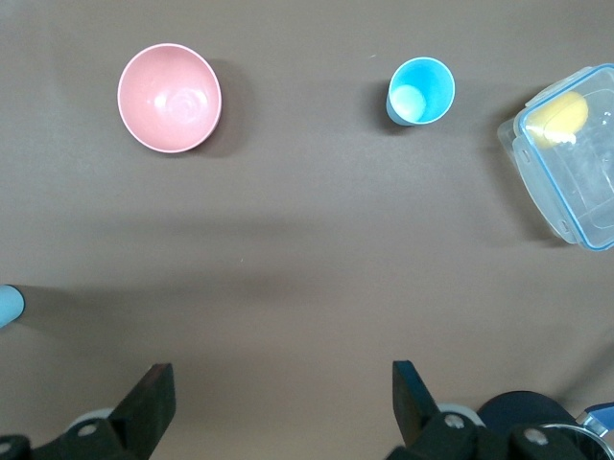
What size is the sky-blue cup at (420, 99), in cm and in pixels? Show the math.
True size ≈ 8.9 cm
Edge pixels: (420, 57), (420, 124)
Apparent size = 124 − 57 = 67 px
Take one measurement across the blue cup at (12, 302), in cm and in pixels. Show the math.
True size ≈ 5.0 cm
Edge pixels: (12, 287), (12, 320)
Apparent size = 320 − 287 = 33 px
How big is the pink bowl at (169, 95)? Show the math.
True size ≈ 13.0 cm
Edge pixels: (131, 60), (207, 136)
Apparent size = √((207 − 131)² + (136 − 60)²) = 107 px
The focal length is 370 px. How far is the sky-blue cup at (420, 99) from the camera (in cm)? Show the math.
Depth = focal length × true size / apparent size = 370 × 8.9 / 67 = 49.1 cm
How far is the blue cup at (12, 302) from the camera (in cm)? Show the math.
Depth = focal length × true size / apparent size = 370 × 5.0 / 33 = 56.1 cm
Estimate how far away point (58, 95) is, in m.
0.524
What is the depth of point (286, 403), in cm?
57.6
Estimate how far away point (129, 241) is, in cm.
54.8
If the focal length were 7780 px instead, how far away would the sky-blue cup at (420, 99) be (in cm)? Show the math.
Depth = focal length × true size / apparent size = 7780 × 8.9 / 67 = 1033.5 cm
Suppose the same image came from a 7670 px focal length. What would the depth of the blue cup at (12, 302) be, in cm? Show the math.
Depth = focal length × true size / apparent size = 7670 × 5.0 / 33 = 1162.1 cm
